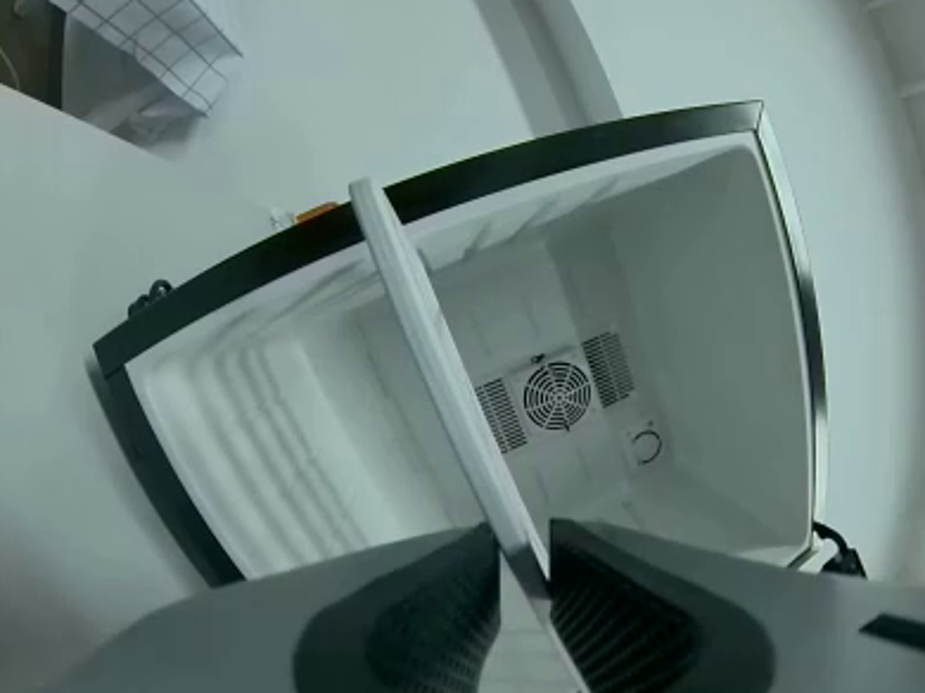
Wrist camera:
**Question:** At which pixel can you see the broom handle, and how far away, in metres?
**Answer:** broom handle not found

